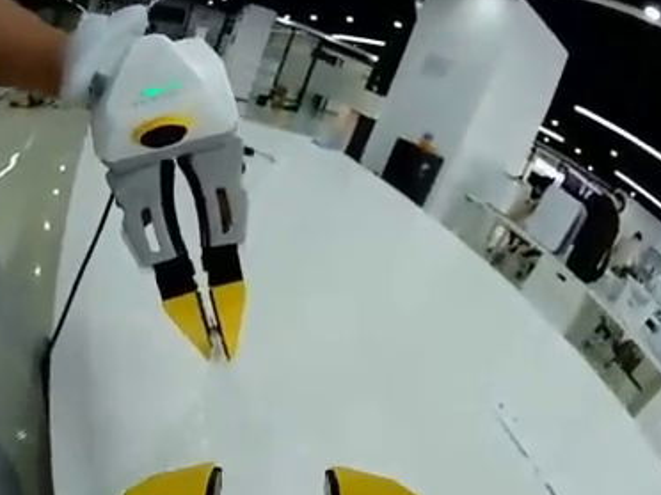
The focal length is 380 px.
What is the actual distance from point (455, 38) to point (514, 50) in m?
0.461

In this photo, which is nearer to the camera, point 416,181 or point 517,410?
point 517,410

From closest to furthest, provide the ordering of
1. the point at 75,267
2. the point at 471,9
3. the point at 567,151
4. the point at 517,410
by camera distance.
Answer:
1. the point at 75,267
2. the point at 517,410
3. the point at 471,9
4. the point at 567,151

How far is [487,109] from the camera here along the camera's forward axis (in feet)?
8.098

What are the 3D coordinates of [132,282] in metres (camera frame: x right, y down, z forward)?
(-0.253, 0.042, 0.437)

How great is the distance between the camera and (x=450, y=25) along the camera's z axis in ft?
8.007

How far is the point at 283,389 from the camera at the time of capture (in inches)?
15.55

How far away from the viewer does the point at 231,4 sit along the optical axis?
514.0cm

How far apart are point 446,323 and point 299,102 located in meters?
5.677

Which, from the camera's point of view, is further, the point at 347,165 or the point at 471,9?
the point at 471,9

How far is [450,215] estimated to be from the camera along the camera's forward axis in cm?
277.5

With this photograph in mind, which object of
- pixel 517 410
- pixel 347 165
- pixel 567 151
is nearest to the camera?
pixel 517 410

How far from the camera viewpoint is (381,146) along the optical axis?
9.725 ft

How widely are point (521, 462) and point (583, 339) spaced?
393.6cm

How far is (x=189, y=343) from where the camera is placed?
39.4cm

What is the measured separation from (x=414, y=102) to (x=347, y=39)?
3672 mm

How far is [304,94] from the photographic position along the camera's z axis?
18.645 ft

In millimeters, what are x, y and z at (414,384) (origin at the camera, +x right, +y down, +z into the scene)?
(124, 189, 502)

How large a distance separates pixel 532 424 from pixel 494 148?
2637 millimetres

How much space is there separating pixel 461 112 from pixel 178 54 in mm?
2657

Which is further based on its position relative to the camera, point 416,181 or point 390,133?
point 390,133

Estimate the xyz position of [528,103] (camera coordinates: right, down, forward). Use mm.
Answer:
(1695, -1228, 2711)

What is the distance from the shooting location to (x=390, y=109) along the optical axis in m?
2.889
